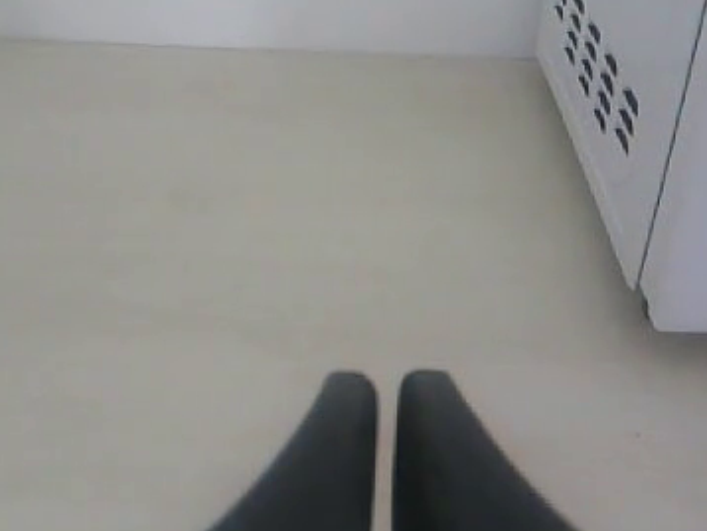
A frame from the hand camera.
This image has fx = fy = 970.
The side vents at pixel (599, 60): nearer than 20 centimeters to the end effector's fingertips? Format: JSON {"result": false}
